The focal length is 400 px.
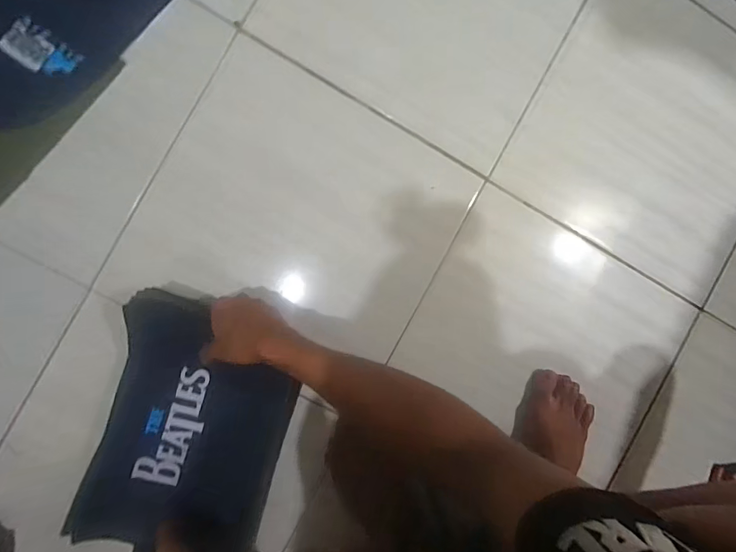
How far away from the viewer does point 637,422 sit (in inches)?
24.12

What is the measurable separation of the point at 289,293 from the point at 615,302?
49.3 cm

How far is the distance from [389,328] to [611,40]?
56.0cm

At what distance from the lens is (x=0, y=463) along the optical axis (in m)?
0.573

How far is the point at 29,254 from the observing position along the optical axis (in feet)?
1.870

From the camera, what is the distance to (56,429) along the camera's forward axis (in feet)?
1.986

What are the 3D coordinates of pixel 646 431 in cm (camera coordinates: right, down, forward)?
(44.2, 24.6, 61.4)

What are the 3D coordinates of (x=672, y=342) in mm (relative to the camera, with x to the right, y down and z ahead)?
(479, 104, 607)

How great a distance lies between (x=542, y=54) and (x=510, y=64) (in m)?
0.052

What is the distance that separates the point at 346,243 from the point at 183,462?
0.369m

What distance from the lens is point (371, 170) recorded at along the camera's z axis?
572 millimetres

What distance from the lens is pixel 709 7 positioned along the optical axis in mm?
595

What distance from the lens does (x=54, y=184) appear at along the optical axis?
56.3cm

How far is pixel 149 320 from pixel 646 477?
2.502 ft

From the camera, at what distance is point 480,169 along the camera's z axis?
1.905ft

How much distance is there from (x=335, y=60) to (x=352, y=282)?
1.029 ft

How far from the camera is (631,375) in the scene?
0.609 m

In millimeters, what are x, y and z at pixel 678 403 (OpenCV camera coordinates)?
(496, 203, 615)
